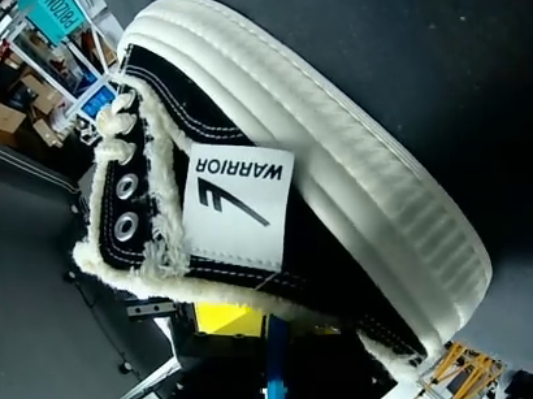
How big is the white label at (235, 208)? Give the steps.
Physical span ≈ 3.5 cm
Edge pixels: (229, 263), (243, 147)
Apparent span = sqrt((243 - 229)^2 + (263 - 147)^2) = 117 px
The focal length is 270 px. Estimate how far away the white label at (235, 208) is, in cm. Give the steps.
Distance = focal length * physical span / apparent span = 270 * 3.5 / 117 = 8.1 cm
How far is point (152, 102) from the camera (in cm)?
10.8
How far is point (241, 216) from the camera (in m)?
0.08
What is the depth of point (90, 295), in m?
2.48
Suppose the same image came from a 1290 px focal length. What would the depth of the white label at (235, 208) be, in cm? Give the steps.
Distance = focal length * physical span / apparent span = 1290 * 3.5 / 117 = 38.6 cm
